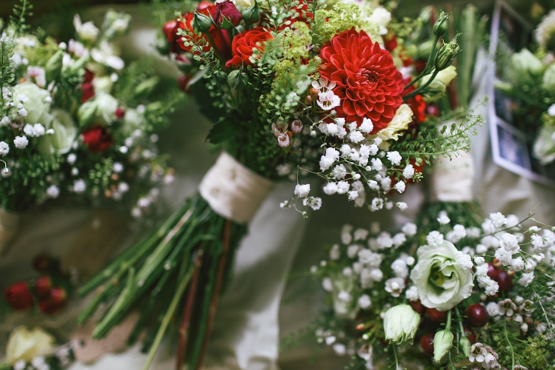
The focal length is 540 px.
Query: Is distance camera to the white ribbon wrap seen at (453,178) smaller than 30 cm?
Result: No
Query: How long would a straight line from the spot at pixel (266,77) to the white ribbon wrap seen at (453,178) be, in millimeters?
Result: 211
